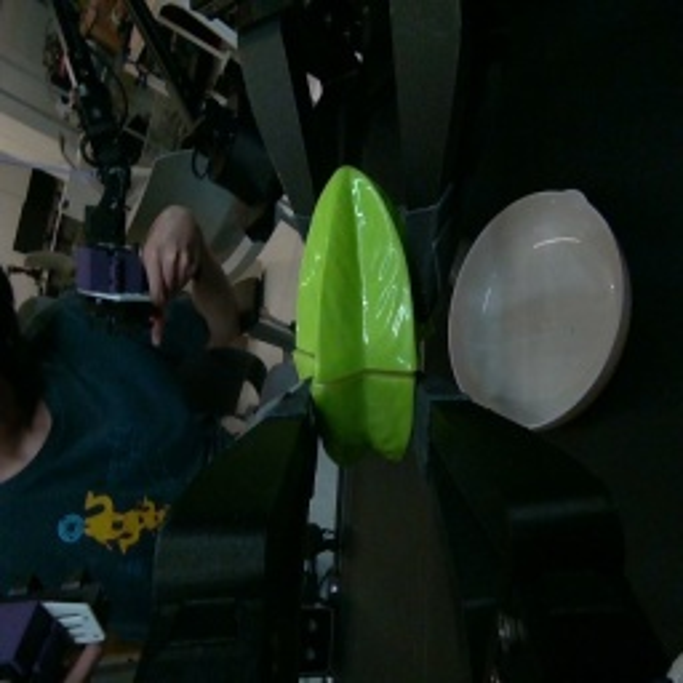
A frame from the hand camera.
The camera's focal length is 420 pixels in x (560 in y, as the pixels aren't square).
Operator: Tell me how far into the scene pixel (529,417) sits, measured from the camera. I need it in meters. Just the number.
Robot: 0.27
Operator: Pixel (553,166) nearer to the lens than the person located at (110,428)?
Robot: yep
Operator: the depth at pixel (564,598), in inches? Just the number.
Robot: 3
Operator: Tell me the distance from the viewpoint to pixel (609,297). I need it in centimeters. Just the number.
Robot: 25
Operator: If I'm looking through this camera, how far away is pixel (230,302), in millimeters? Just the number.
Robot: 796
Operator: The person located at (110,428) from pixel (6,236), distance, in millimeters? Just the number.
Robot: 4654
